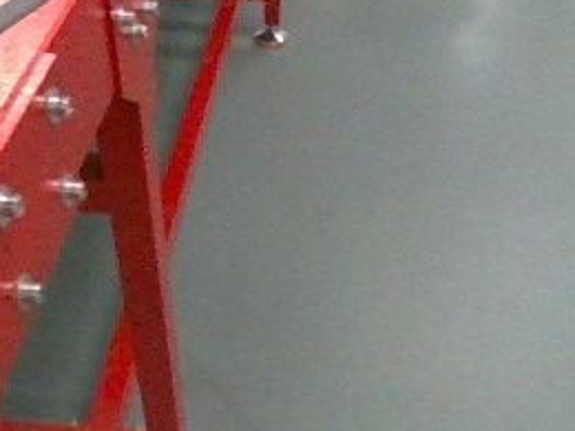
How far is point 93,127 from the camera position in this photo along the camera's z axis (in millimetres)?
559

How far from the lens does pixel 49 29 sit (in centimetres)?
51.4

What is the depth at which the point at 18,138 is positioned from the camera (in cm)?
43.8

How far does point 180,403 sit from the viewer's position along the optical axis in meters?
1.045

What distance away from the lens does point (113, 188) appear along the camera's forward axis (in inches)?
31.20

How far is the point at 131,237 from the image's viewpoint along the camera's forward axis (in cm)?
83.6

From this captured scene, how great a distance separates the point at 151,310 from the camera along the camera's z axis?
0.905 m

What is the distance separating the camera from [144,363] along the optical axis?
0.965 metres
